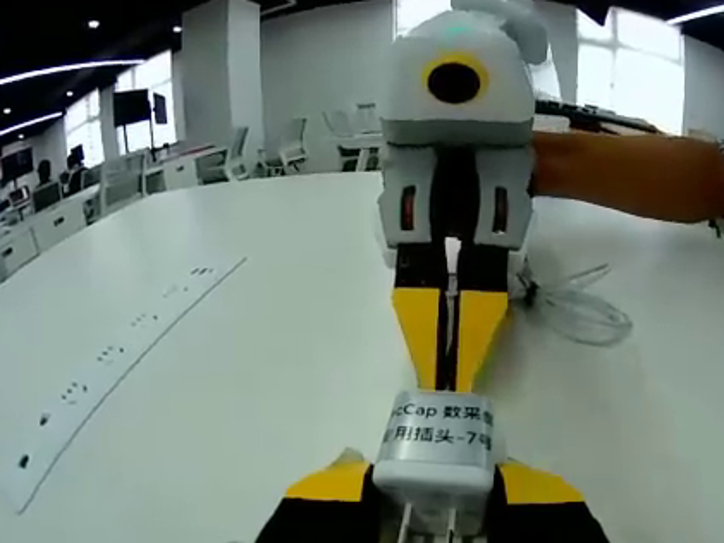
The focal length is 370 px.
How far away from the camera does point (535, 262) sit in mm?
295

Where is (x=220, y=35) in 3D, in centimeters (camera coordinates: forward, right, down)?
(319.8, -167.3, -260.8)

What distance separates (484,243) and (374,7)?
16.639 feet

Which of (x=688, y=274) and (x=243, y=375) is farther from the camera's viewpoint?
(x=688, y=274)

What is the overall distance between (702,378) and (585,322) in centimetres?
9.1

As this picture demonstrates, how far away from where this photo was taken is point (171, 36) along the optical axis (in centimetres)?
399.6

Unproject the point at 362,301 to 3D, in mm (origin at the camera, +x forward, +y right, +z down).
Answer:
(261, 0, 22)

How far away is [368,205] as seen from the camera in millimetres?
498

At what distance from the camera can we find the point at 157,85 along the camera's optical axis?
4682mm

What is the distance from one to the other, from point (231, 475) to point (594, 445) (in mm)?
162

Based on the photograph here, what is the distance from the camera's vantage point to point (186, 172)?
2683 millimetres

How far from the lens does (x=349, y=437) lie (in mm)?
152

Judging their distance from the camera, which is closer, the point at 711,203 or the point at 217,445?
the point at 217,445

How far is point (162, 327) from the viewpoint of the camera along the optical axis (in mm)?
254

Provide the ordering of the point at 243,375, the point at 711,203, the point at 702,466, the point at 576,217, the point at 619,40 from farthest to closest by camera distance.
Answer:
the point at 619,40, the point at 576,217, the point at 711,203, the point at 243,375, the point at 702,466

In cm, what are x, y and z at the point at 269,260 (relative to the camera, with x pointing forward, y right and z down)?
(34.9, -9.2, -1.1)

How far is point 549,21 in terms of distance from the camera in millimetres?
3530

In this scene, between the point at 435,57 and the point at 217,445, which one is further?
the point at 217,445

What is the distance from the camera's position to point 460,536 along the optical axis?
0.327 feet

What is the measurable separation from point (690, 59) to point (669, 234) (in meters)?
5.612

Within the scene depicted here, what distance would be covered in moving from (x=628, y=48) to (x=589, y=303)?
5489 mm

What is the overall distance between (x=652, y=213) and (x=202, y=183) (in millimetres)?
3515

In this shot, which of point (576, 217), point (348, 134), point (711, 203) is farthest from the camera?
point (348, 134)
